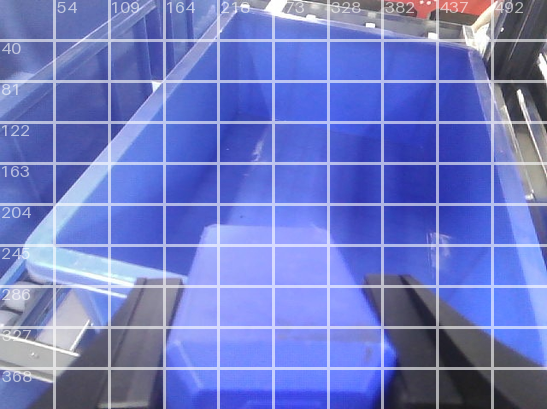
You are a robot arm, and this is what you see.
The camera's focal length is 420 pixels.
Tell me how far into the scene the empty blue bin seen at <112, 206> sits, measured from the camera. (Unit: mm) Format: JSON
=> {"estimate_mm": 359}
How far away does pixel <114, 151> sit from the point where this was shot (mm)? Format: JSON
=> {"estimate_mm": 363}
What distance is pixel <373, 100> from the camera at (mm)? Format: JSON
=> {"estimate_mm": 647}
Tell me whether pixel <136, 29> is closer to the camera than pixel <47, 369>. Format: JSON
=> {"estimate": false}
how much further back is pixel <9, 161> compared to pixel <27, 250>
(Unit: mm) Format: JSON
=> {"estimate_mm": 136}
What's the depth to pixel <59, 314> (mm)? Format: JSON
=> {"estimate_mm": 416}
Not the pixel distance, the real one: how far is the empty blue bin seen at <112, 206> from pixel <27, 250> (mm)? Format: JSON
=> {"estimate_mm": 87}
